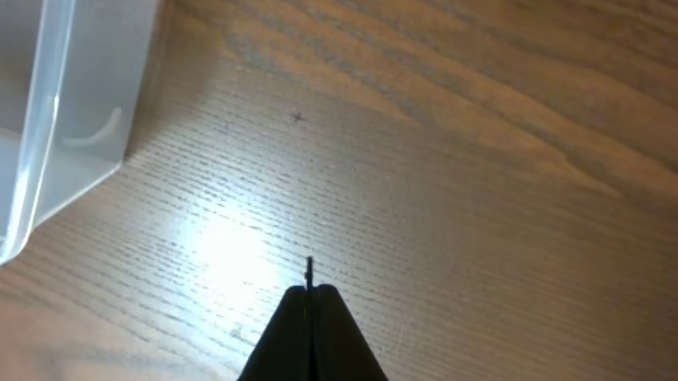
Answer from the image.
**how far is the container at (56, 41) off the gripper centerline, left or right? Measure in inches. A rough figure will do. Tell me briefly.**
Something like 3 inches to the left.

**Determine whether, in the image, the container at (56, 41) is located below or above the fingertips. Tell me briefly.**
In the image, the container at (56, 41) is above the fingertips.

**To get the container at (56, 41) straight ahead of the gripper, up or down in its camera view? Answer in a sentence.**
Head up to aim at the container at (56, 41).

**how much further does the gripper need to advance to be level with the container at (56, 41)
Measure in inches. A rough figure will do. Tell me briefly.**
About 3 inches, forward only.

